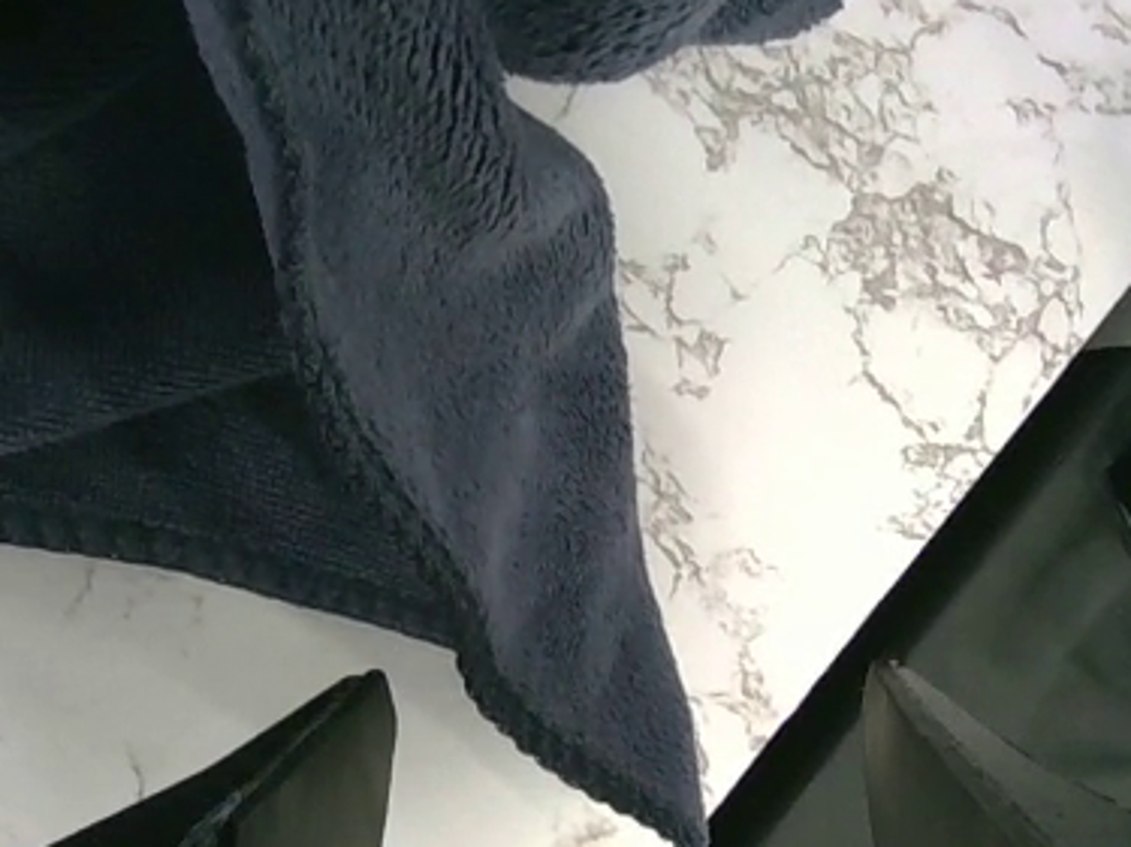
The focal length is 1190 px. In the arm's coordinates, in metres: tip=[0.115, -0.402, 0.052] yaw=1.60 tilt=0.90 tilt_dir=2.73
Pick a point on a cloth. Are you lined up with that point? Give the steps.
Cloth: at (113, 212)
Going straight down, the gripper lands at: (569, 682)
Gap right in the image ≈ -0.054 m
Gap up in the image ≈ 0.063 m
Image right, in the arm's axes = (cos(yaw), sin(yaw)) = (cos(1.60), sin(1.60)) = (-0.029, 1.000)
Image up, in the arm's axes = (-sin(yaw), cos(yaw)) = (-1.000, -0.029)
Move = gap right * image right + gap up * image up = -0.054 * (-0.029, 1.000) + 0.063 * (-1.000, -0.029) = (-0.061, -0.056) m
New position = tip + move = (0.115, -0.402) + (-0.061, -0.056) = (0.054, -0.458) m
Distance to move = sqrt((-0.061)^2 + (-0.056)^2) = 0.083 m
Lined up (within 0.02 m)? 0.083 >= 0.02, so no
